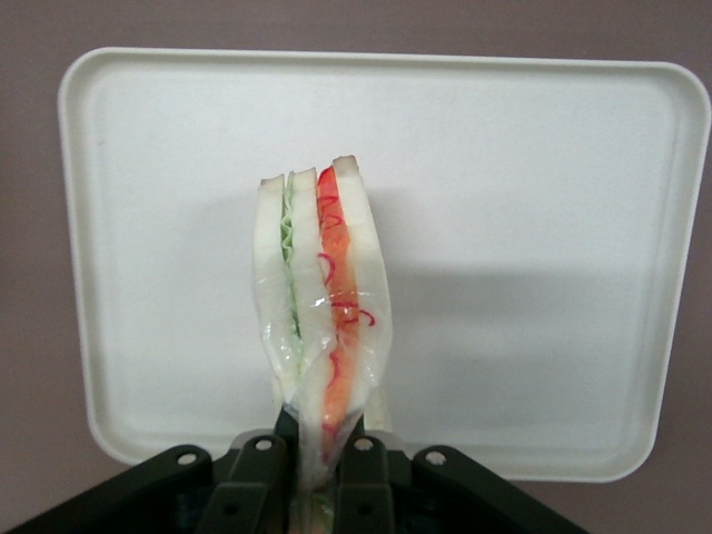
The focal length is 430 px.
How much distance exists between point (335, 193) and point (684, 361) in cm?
25.9

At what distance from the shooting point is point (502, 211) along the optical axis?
0.266 m

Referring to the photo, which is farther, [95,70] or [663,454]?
[663,454]

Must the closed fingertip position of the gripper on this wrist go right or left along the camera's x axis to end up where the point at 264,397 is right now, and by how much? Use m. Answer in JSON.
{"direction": "left", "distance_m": 0.052}

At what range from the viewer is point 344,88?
0.837ft

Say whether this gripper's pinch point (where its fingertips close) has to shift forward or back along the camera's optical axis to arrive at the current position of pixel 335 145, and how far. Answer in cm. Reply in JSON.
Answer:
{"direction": "forward", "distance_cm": 9.8}

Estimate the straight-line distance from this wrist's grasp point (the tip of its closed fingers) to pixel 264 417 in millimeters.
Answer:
150

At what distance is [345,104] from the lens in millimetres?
257

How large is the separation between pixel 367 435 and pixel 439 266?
0.167 m

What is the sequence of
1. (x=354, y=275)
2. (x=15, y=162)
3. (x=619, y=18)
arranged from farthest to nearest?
(x=15, y=162) > (x=619, y=18) > (x=354, y=275)

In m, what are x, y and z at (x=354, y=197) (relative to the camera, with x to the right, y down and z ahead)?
(-0.002, -0.033, 0.190)

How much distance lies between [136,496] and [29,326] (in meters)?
0.259

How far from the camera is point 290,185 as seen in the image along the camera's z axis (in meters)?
0.201

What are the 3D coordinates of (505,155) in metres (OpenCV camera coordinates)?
(0.089, -0.071, 0.260)

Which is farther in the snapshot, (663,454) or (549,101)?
(663,454)

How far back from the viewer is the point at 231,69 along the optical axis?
0.254 metres

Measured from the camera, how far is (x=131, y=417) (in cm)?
29.8

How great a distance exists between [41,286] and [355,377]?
24.9 cm

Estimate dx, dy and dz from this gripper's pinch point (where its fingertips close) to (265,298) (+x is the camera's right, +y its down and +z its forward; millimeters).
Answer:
(-24, -42, 4)

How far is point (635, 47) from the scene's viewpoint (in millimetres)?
248

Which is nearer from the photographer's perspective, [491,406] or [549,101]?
[549,101]

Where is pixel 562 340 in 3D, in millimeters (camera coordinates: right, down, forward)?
(133, 45, 281)

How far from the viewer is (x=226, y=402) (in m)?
0.294

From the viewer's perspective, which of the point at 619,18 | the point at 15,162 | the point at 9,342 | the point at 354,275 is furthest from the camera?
the point at 9,342

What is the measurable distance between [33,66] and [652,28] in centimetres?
36.3

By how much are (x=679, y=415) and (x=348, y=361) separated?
268mm

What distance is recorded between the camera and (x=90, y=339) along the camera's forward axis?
0.287m
